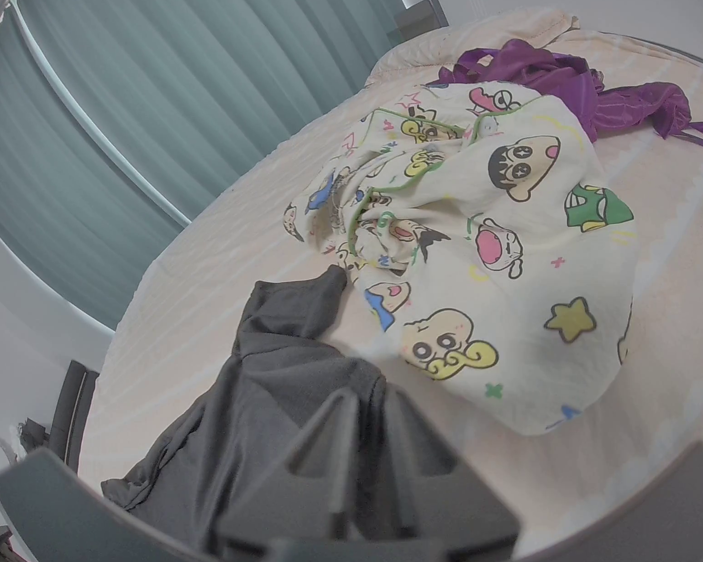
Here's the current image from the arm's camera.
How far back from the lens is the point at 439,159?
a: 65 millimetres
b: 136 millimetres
b

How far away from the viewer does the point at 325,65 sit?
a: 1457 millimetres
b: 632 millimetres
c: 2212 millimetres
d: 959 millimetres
d

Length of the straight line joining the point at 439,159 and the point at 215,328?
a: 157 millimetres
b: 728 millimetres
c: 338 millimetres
c

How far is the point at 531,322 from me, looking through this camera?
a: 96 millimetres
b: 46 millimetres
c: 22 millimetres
a

